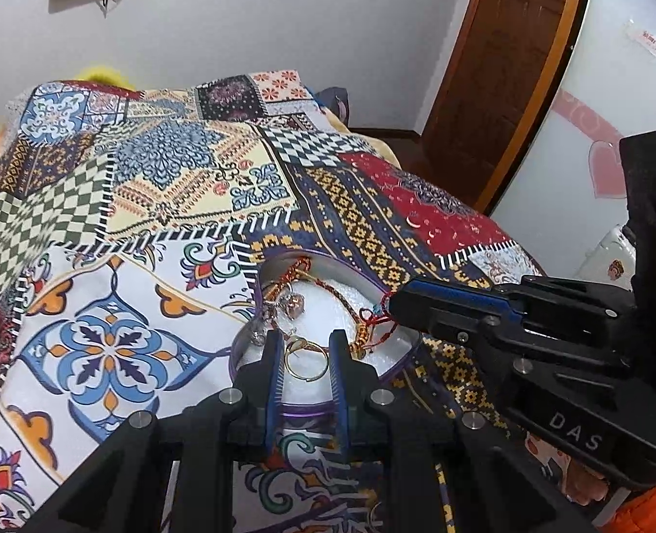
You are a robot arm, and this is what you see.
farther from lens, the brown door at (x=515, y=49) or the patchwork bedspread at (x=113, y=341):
the brown door
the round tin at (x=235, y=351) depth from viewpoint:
131 mm
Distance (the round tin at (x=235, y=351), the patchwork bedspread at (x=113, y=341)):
73 mm
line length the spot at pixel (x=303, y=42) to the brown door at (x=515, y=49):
1227 mm
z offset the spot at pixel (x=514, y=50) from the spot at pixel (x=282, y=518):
1033 mm
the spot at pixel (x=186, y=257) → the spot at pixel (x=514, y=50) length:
1961 mm
